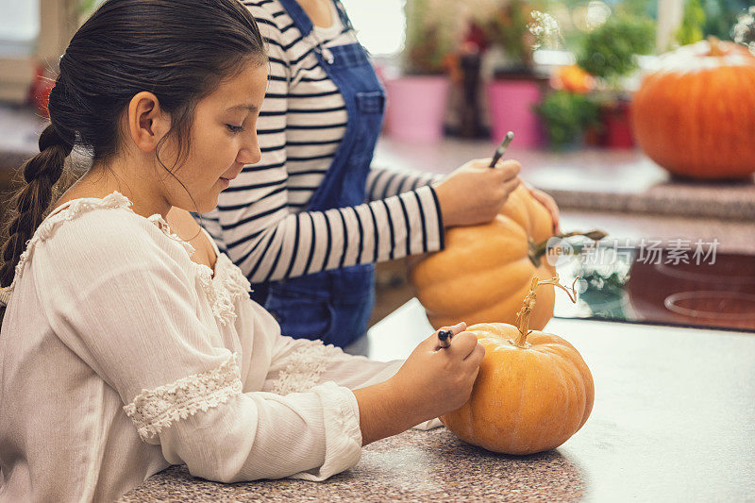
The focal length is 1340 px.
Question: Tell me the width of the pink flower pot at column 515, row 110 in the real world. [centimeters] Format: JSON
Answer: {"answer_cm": 12.3}

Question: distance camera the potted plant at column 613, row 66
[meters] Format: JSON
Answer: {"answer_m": 3.021}

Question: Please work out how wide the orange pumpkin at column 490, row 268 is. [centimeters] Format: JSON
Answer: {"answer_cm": 19.0}

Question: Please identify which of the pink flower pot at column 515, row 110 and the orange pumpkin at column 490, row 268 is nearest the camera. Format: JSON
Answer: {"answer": "orange pumpkin"}

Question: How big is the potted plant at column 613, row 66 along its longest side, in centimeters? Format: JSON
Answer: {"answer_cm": 30.7}

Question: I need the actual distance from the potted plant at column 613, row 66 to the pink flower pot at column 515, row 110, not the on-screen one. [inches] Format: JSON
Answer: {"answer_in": 10.2}

